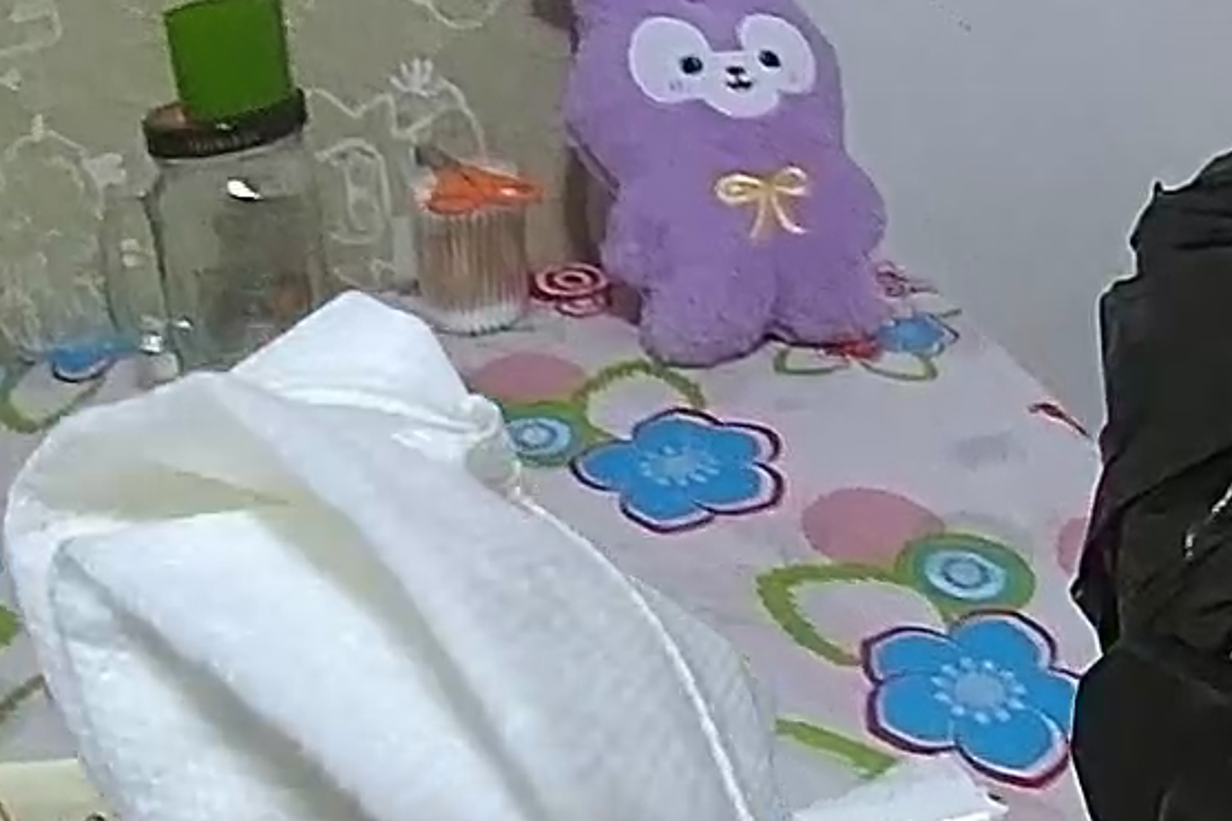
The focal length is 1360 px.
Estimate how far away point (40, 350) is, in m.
0.673
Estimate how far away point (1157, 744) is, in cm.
11.0
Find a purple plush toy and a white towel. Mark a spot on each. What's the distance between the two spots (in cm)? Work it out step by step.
Purple plush toy: pixel (700, 100), depth ≈ 59.8 cm
White towel: pixel (454, 799), depth ≈ 7.0 cm
Difference across the image ≈ 22.9 cm
Depth difference = 59.8 − 7.0 = 52.8 cm
Total distance = √(difference across the image² + depth difference²) = √(22.9² + 52.8²) = 57.6 cm
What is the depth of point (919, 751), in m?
0.398
